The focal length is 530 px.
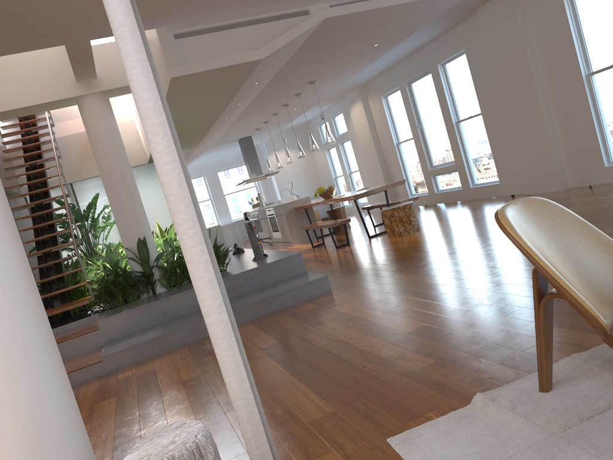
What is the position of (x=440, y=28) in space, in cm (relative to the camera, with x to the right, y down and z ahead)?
(201, -302, 795)

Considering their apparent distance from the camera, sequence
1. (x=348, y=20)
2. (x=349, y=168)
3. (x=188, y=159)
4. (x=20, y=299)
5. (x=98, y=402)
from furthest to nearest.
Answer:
(x=349, y=168), (x=188, y=159), (x=348, y=20), (x=98, y=402), (x=20, y=299)

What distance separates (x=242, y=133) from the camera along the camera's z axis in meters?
11.6

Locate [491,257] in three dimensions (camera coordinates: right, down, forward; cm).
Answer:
(154, 23, 442)

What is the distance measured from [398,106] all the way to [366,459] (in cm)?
931

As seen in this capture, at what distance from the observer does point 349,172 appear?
1339 cm

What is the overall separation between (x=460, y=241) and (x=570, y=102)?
2617 millimetres

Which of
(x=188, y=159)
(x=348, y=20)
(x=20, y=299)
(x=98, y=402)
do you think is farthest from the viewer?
(x=188, y=159)

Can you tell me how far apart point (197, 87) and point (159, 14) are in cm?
100

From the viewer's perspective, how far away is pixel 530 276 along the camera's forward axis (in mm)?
3571

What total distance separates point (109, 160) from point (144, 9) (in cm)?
189

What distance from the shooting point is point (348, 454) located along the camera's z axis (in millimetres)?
1987

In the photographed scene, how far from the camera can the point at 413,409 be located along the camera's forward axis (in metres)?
2.18

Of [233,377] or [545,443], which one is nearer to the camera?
[545,443]

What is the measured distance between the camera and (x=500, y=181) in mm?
8263

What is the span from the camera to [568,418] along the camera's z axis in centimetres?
174

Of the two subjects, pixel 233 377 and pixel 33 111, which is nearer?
pixel 233 377

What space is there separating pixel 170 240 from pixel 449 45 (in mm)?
5442

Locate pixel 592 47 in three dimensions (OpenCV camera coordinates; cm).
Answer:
(338, -215, 627)

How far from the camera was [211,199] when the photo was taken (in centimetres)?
1477

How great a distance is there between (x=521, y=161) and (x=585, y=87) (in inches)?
55.6

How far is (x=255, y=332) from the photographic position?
428cm

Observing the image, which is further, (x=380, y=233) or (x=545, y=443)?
(x=380, y=233)
